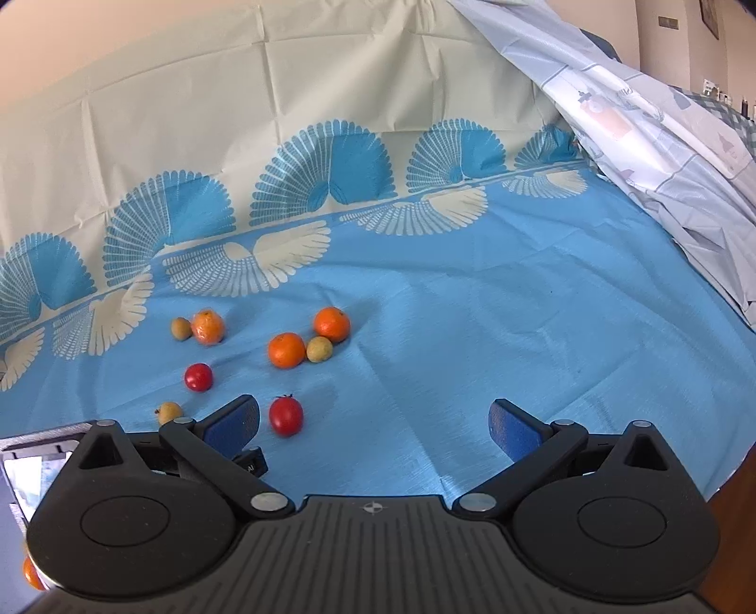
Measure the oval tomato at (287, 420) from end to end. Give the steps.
True span ≈ 3.4 cm
Endpoints: (278, 397), (293, 435)
Span in pixels = √((293 - 278)² + (435 - 397)²) = 41 px
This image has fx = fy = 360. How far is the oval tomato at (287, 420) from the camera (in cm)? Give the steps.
Depth = focal length · true span / span in pixels = 360 · 3.4 / 41 = 29.9 cm
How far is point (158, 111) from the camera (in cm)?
41.8
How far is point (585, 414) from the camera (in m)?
0.251
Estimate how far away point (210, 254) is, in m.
0.498
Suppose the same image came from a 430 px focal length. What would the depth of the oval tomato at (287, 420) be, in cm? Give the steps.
Depth = focal length · true span / span in pixels = 430 · 3.4 / 41 = 35.7 cm
